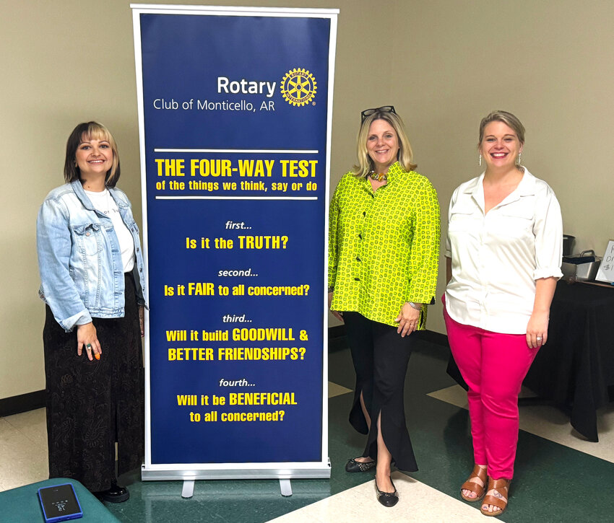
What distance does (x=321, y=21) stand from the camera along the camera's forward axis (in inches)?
95.8

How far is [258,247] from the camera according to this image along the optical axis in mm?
2584

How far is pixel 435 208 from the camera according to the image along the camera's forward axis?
246cm

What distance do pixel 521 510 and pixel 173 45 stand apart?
235 centimetres

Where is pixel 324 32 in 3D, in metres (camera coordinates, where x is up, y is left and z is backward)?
(0.92, -0.07, -2.44)

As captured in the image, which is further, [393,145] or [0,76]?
[0,76]

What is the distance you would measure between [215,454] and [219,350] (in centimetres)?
47

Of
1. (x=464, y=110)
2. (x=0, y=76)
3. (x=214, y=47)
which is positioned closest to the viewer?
(x=214, y=47)

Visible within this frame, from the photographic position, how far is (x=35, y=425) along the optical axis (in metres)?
3.25

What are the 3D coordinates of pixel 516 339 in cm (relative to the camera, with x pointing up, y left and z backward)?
(-31, -82, -240)

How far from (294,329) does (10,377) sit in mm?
1765

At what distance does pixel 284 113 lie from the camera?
2496 millimetres

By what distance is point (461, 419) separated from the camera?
3447mm

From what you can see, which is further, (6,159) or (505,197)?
(6,159)

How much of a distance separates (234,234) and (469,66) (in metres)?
2.68

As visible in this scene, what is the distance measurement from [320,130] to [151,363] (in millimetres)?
1221

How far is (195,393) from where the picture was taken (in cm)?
265

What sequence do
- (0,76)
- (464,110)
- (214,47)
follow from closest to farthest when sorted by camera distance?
(214,47) < (0,76) < (464,110)

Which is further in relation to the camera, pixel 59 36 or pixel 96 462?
pixel 59 36

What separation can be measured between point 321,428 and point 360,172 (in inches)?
44.9

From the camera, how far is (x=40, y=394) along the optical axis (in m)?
3.48

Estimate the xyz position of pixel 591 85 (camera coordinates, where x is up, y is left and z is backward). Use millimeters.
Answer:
(1071, -1727, -3717)

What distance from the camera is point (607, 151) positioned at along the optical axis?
12.1ft
